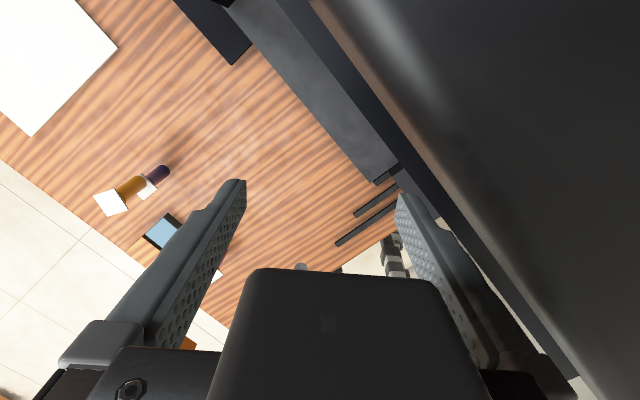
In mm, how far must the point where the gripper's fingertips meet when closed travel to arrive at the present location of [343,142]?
383

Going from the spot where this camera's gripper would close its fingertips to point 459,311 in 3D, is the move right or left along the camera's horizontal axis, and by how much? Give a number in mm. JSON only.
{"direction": "right", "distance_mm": 41}

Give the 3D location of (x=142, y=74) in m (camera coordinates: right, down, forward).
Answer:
(-0.289, -0.204, 0.504)

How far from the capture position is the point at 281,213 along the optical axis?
614 mm

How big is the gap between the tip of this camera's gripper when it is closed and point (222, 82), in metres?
0.42

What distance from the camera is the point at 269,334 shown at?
38 millimetres

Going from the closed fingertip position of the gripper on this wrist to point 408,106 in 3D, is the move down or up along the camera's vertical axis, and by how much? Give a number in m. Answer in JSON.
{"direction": "up", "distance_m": 0.016}

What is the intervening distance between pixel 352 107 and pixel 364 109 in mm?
442

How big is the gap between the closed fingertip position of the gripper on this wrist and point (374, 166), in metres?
0.40

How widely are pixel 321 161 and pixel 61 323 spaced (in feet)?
6.75

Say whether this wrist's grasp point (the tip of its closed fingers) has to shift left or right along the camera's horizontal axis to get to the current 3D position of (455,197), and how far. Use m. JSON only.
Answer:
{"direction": "right", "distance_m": 0.034}

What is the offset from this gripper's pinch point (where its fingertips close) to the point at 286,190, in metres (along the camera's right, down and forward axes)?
(-0.065, -0.018, 0.424)

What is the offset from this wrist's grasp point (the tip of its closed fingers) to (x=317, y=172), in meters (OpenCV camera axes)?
(-0.006, -0.051, 0.408)

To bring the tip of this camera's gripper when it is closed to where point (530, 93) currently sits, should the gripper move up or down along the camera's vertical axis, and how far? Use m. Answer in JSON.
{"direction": "up", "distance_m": 0.017}

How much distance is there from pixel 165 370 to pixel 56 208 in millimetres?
1841

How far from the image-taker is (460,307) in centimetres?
9.2

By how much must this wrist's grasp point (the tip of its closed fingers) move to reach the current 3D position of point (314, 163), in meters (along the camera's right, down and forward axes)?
(-0.011, -0.067, 0.400)

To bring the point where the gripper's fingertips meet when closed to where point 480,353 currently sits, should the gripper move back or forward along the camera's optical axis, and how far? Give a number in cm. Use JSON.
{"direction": "back", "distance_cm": 8.8}

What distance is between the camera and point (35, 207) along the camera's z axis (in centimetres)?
144.7

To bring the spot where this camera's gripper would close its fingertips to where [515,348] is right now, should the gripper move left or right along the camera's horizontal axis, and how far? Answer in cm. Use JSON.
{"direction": "right", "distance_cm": 4.8}
